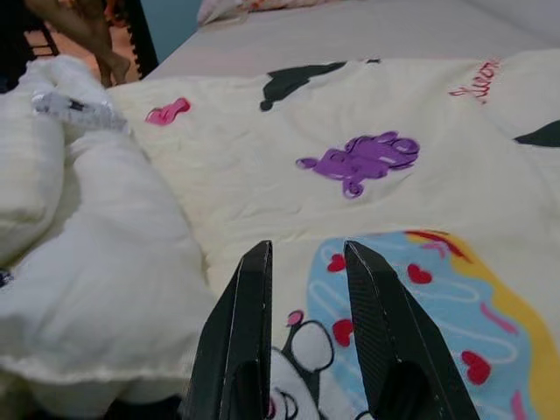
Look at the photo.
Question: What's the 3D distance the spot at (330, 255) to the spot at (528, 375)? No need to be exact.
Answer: Straight-line distance, the spot at (330, 255) to the spot at (528, 375): 117 mm.

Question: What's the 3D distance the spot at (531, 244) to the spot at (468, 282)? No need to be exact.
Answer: Straight-line distance, the spot at (531, 244) to the spot at (468, 282): 65 mm.

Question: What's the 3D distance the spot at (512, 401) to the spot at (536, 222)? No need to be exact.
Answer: Straight-line distance, the spot at (512, 401) to the spot at (536, 222): 147 mm.

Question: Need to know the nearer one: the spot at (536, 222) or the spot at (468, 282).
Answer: Looking at the spot at (536, 222) and the spot at (468, 282), the camera sits closer to the spot at (468, 282).

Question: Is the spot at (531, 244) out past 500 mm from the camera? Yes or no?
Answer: No

